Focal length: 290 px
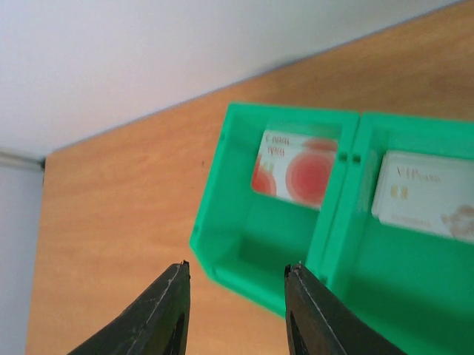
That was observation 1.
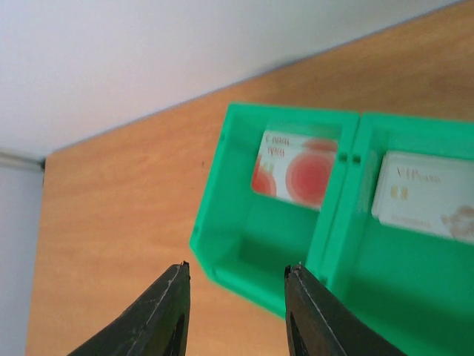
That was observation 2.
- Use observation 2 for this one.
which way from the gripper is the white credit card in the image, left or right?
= right
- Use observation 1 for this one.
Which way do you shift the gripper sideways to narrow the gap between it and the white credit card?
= right
